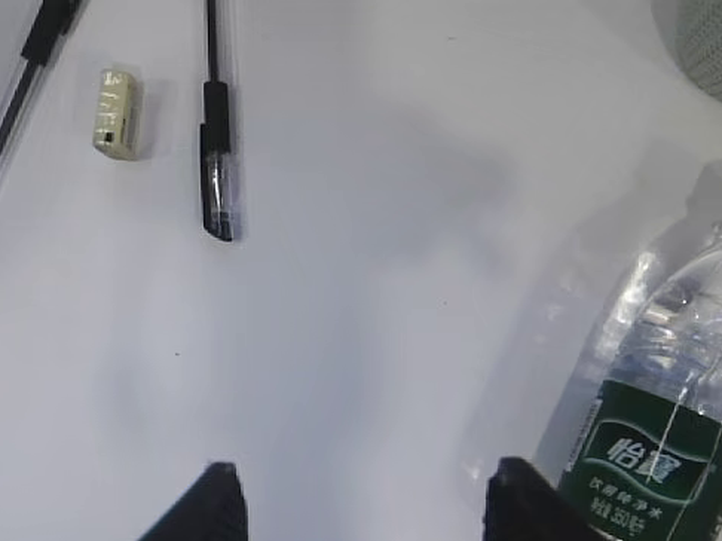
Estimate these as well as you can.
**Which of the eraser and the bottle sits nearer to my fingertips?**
The nearer one: the bottle.

